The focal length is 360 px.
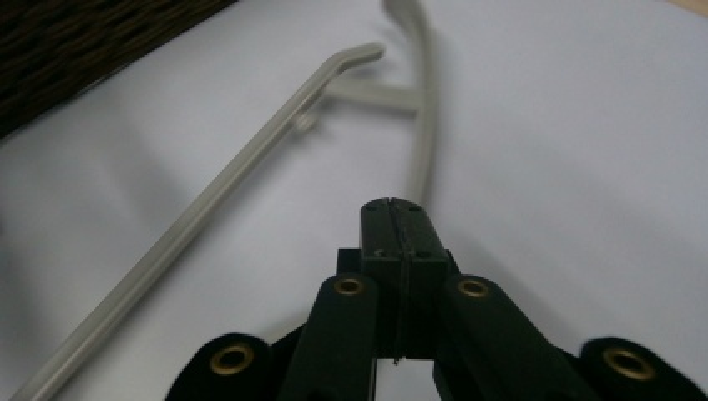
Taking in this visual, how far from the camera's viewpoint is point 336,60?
209 mm

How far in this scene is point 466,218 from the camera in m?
0.158

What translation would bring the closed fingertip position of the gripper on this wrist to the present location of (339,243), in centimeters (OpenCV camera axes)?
(-1.5, 1.0, 4.7)

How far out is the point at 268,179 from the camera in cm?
18.0

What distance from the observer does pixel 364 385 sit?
4.8 cm

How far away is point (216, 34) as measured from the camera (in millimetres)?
235

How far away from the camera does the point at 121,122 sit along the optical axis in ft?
0.689

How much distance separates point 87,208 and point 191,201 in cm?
5.7

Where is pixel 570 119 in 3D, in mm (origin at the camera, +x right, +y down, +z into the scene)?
(105, -39, 173)

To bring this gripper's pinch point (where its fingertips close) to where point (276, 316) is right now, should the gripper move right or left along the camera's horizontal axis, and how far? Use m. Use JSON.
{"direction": "left", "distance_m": 0.040}

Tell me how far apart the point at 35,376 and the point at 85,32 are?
0.177m

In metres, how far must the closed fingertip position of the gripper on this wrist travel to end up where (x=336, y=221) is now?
0.055

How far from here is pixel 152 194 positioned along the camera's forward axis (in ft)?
0.606

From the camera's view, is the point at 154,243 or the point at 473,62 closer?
the point at 154,243

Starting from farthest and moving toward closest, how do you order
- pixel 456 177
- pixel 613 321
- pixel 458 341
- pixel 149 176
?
pixel 149 176 → pixel 456 177 → pixel 613 321 → pixel 458 341

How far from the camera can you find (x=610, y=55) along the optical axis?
18.7 cm

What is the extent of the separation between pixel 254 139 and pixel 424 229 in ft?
0.431

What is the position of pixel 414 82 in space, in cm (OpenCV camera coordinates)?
(3.4, -6.4, 19.5)

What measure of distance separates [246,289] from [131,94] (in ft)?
0.495

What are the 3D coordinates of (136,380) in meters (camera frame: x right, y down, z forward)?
(-0.087, 0.072, 0.145)

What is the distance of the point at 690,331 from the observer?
0.129 m

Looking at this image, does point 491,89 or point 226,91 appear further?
point 226,91

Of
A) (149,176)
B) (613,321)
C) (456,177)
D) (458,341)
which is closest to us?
(458,341)

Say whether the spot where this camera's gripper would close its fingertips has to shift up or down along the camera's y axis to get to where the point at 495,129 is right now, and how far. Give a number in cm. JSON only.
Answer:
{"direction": "up", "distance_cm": 4.3}

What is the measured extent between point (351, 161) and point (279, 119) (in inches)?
1.92

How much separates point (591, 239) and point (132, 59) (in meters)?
0.272

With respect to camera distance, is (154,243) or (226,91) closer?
(154,243)
